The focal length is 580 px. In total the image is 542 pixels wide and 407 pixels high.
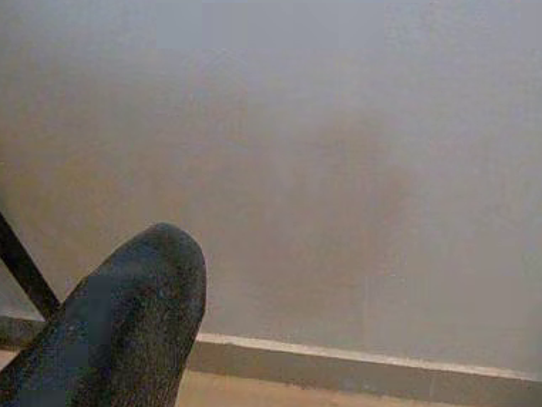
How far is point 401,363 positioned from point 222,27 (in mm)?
519

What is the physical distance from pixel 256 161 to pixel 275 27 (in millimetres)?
146

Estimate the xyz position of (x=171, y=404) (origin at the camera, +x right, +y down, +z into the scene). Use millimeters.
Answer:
(-15, 31, 90)

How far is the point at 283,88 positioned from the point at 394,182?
140 millimetres

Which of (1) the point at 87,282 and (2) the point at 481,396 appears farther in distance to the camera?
(2) the point at 481,396

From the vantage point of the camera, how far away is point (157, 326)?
0.254 feet

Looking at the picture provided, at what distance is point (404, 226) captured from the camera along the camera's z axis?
0.582m

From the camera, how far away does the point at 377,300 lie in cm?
68.9

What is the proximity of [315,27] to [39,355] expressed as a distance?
1.389 ft

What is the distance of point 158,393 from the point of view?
3.12 inches

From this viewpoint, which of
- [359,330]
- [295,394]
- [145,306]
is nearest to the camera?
[145,306]

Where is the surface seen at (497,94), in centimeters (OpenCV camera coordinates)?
(18.5, -8.9, 45.5)

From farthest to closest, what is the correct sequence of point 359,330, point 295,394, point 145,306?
point 295,394
point 359,330
point 145,306

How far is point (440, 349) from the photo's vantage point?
0.736 metres

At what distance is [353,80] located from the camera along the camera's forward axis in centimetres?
48.0

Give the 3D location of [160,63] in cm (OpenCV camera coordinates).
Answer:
(-9.5, -12.2, 51.9)

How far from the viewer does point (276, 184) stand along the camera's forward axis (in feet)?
1.917

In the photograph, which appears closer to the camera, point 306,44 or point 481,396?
point 306,44

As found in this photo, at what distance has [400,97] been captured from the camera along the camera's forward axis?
480 millimetres

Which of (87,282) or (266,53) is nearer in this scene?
(87,282)

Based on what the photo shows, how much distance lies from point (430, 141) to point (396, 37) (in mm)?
104

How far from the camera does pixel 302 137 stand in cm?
53.6

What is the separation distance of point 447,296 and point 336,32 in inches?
13.68
